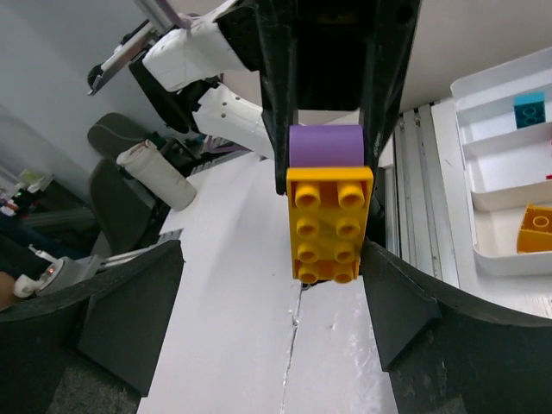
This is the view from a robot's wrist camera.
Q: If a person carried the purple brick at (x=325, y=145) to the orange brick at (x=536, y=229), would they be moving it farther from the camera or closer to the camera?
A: farther
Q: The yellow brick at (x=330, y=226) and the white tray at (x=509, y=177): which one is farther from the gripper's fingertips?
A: the white tray
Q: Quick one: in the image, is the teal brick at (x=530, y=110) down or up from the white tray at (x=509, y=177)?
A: up
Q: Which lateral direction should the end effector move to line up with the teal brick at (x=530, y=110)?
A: right
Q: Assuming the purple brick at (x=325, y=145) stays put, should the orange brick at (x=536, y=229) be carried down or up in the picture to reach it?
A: up
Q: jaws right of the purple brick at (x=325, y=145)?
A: no
